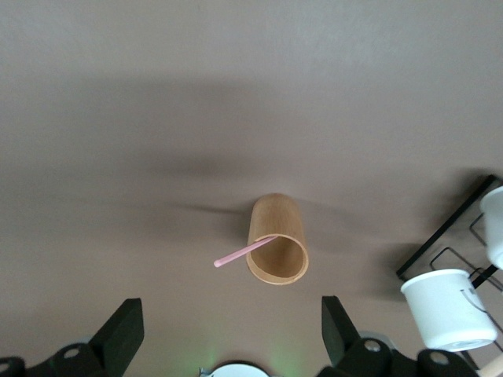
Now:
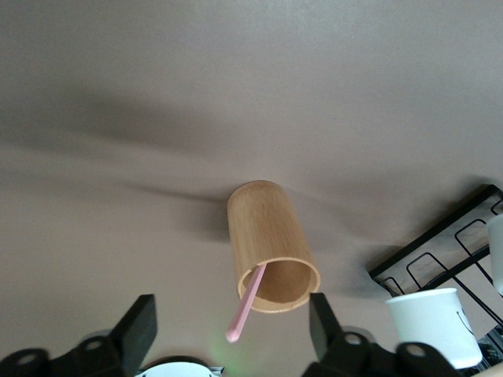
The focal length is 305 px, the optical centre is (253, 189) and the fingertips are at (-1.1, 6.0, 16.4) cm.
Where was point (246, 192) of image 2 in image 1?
[260, 201]
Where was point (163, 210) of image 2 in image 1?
[205, 222]
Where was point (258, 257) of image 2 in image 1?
[256, 236]
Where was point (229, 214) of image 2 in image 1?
[251, 219]
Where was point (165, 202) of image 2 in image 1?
[207, 217]
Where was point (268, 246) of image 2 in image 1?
[264, 229]
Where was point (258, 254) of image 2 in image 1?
[257, 235]
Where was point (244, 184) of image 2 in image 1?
[261, 197]
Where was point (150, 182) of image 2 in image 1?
[195, 203]
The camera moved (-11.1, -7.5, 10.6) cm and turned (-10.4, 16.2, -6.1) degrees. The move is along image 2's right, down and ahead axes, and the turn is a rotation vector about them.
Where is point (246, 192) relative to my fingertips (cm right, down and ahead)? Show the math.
Same point in image 1: (260, 201)
Lens distortion: small
Without the rotation = (260, 201) rotated by (10.4, -16.2, 6.1) degrees = (173, 140)
Parallax in x = 173 − 246 = -73 px
Pixels from centre = 173 − 253 = -80 px
Depth = (focal length × move right − pixels from centre × move ahead) / parallax = (305 × (-11.1) − (-80) × 10.6) / (-73) = (-3385.5 − (-848)) / (-73) = -2537.5 / (-73) = 34.8 cm
Right of the camera = (x − centre x) × depth / focal length = (246 − 253) × 34.8 / 305 = -0.8 cm
Down from the camera = (y − centre y) × depth / focal length = (192 − 189) × 34.8 / 305 = 0.3 cm
Offset = (right, down, depth) − fingertips = (-0.8, 0.3, 34.8) − (-1.1, 6.0, 16.4) = (0.3, -5.7, 18.4) cm
Would closing now pinch that exact spot? no
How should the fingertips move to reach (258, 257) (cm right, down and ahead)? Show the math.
Same point in image 1: (256, 236)
Lens distortion: small
Without the rotation = (256, 236) rotated by (10.4, -16.2, 6.1) degrees = (166, 176)
Parallax in x = 166 − 258 = -92 px
Pixels from centre = 166 − 253 = -87 px
Depth = (focal length × move right − pixels from centre × move ahead) / parallax = (305 × (-11.1) − (-87) × 10.6) / (-92) = (-3385.5 − (-922.2)) / (-92) = -2463.3 / (-92) = 26.8 cm
Right of the camera = (x − centre x) × depth / focal length = (258 − 253) × 26.8 / 305 = 0.4 cm
Down from the camera = (y − centre y) × depth / focal length = (257 − 189) × 26.8 / 305 = 6.0 cm
Offset = (right, down, depth) − fingertips = (0.4, 6.0, 26.8) − (-1.1, 6.0, 16.4) = (1.5, 0.0, 10.4) cm
Would closing now pinch that exact spot? no
